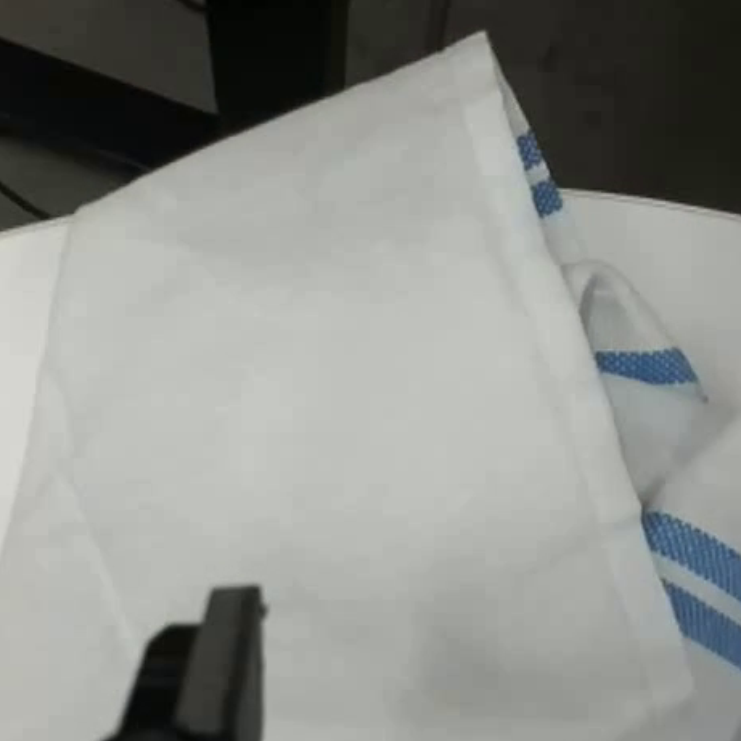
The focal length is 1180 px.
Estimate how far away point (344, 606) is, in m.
0.31
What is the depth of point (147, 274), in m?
0.32
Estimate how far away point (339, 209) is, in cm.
32.6
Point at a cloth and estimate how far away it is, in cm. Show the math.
Position in the image: (325, 421)
Edge pixels: (3, 547), (600, 384)
Size in the image = √((600 - 3)² + (547 - 384)²) = 619 px
Physical size ≈ 16.9 cm
Depth = focal length · physical size / size in the image = 1180 · 16.9 / 619 = 32.2 cm
